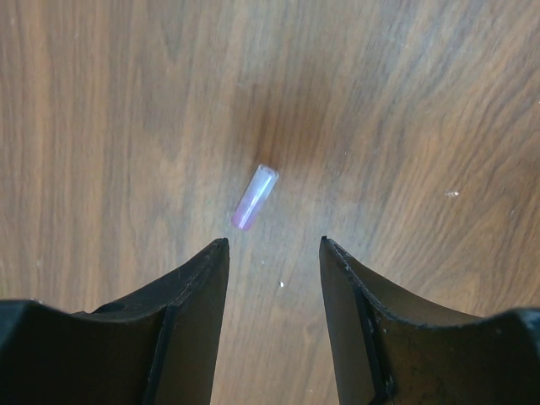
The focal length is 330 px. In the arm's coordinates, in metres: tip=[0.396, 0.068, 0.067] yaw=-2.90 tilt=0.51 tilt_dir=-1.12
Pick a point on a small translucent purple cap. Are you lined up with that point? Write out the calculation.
Small translucent purple cap: pixel (255, 197)
Going straight down, the gripper lands at: (284, 204)
Offset right in the image ≈ -0.016 m
Offset up in the image ≈ 0.007 m
Image right, in the arm's axes = (cos(yaw), sin(yaw)) = (cos(-2.90), sin(-2.90)) = (-0.971, -0.239)
Image up, in the arm's axes = (-sin(yaw), cos(yaw)) = (0.239, -0.971)
Move = offset right × image right + offset up × image up = -0.016 × (-0.971, -0.239) + 0.007 × (0.239, -0.971) = (0.017, -0.003) m
Goal = tip + move = (0.396, 0.068) + (0.017, -0.003) = (0.413, 0.065) m
Length of the move = √(0.017² + (-0.003)²) = 0.017 m
Lined up (within 0.02 m)? 0.017 < 0.02, so yes
